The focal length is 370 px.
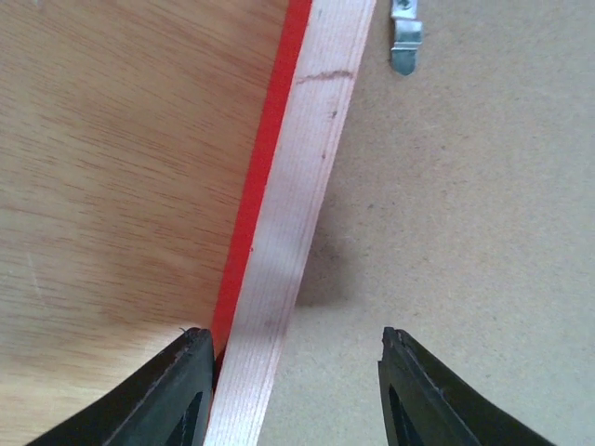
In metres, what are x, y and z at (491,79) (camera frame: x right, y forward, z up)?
(0.068, 0.125, 0.049)

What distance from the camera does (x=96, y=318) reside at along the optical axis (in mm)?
98

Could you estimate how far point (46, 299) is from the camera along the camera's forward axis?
9.2cm

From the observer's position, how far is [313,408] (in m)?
0.130

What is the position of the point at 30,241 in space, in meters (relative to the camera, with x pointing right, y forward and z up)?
(-0.065, 0.088, -0.005)

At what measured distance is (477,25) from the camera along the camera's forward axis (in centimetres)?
11.9

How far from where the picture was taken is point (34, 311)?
0.092 meters

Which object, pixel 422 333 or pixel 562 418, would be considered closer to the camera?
pixel 422 333

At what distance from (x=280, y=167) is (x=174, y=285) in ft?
0.154

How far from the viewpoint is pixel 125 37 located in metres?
0.086

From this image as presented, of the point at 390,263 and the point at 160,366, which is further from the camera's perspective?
the point at 390,263

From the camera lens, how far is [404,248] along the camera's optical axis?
0.129 m

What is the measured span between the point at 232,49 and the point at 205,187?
0.037 meters

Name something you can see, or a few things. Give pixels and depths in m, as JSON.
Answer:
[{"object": "pale rail", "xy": [288, 214], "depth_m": 0.089}, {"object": "backing board", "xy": [465, 204], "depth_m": 0.134}, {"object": "small metal retaining clip", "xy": [404, 42], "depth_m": 0.109}]

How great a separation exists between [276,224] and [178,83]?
0.144ft

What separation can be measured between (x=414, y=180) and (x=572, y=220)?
0.283ft

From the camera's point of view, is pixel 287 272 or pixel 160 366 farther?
pixel 287 272

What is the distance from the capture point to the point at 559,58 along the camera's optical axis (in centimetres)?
13.3
